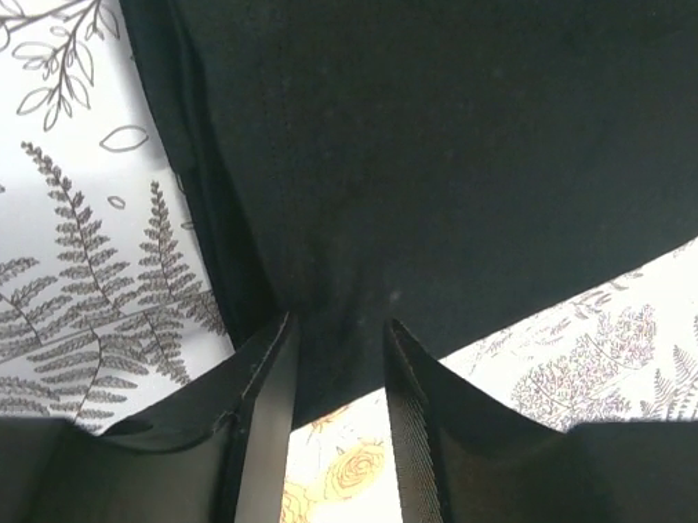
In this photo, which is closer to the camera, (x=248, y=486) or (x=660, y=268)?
(x=248, y=486)

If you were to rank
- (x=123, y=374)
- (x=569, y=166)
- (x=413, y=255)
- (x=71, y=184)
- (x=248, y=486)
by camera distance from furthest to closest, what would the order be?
(x=569, y=166)
(x=413, y=255)
(x=123, y=374)
(x=71, y=184)
(x=248, y=486)

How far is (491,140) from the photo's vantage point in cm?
17.3

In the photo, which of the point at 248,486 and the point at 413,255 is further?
the point at 413,255

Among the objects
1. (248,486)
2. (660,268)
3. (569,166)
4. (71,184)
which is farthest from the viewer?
(660,268)

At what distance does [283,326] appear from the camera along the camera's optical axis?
0.132m

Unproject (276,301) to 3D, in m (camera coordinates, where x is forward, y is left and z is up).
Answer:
(0.155, 0.021, -0.011)

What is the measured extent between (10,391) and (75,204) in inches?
1.99

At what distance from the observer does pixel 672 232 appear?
9.65 inches

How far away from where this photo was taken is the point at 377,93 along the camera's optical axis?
14.6 cm

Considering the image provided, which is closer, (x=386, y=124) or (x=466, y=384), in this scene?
(x=466, y=384)

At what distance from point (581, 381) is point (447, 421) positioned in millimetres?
218

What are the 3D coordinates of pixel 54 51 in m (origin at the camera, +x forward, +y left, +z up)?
(0.110, 0.061, 0.044)

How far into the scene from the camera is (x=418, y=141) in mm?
159

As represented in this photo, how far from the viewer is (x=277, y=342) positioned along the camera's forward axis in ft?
0.391

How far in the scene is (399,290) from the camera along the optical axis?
0.175m

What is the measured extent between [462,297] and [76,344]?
12.3 centimetres

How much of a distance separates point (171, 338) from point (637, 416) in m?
0.283

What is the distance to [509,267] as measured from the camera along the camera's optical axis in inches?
7.86

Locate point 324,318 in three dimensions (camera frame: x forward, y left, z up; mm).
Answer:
(164, 7, -17)

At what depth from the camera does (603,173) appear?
20.6 cm

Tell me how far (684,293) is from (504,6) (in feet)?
0.686

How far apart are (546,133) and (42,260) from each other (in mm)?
157
